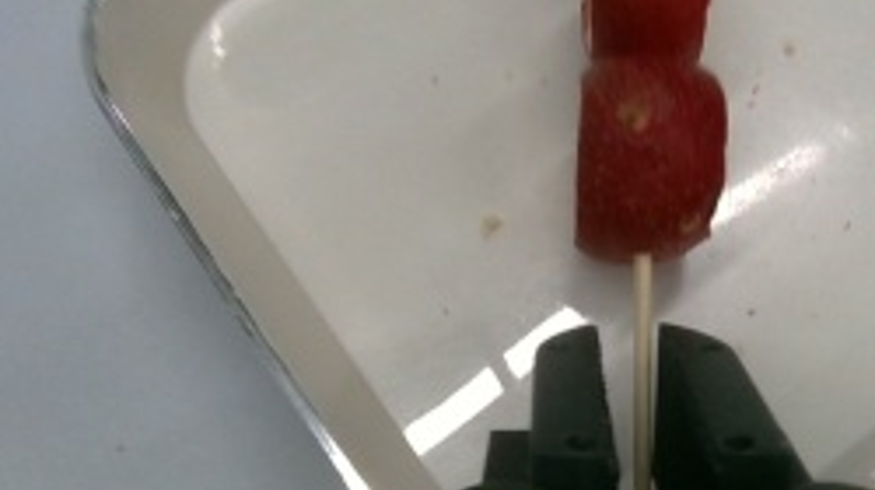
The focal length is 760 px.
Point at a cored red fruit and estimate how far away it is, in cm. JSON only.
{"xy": [649, 152], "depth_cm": 9.0}
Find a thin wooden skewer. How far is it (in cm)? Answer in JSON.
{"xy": [645, 257], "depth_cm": 9.7}
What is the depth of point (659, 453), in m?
0.090
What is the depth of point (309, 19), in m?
0.139
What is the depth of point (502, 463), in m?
0.087
